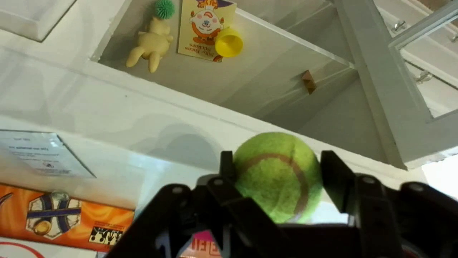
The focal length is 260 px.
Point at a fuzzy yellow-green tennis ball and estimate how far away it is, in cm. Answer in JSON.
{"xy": [277, 175], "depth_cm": 14.5}
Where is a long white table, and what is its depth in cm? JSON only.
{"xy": [107, 111], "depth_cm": 22.7}
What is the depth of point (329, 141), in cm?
66.3
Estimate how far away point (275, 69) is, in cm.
62.7
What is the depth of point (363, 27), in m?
0.618
